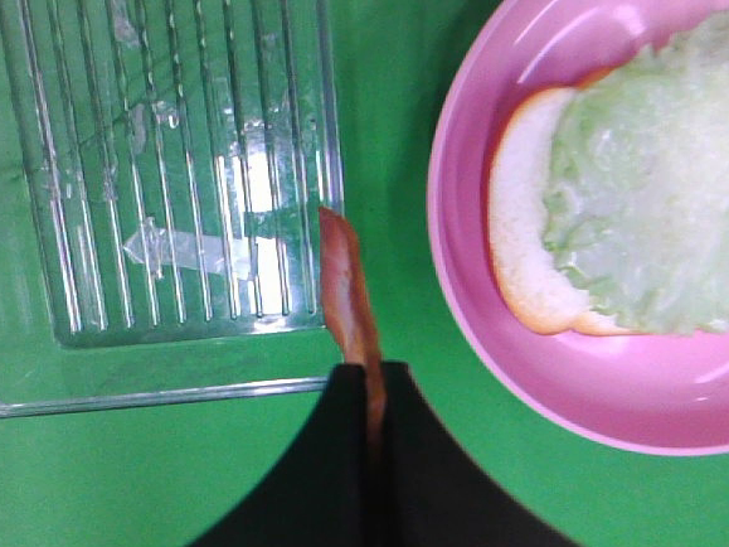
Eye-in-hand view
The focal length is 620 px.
Input: Which is the far one, point (618, 541) or point (286, 93)?
Output: Point (618, 541)
Input: Which is the far one, point (660, 219) or point (146, 324)?
Output: Point (146, 324)
Input: Which is the far one, point (44, 448) or point (477, 497)?
Output: Point (44, 448)
Input: Point (92, 33) — depth?
Output: About 238 millimetres
Input: Tell me how far it is between point (286, 93) and point (618, 541).
Output: About 252 millimetres
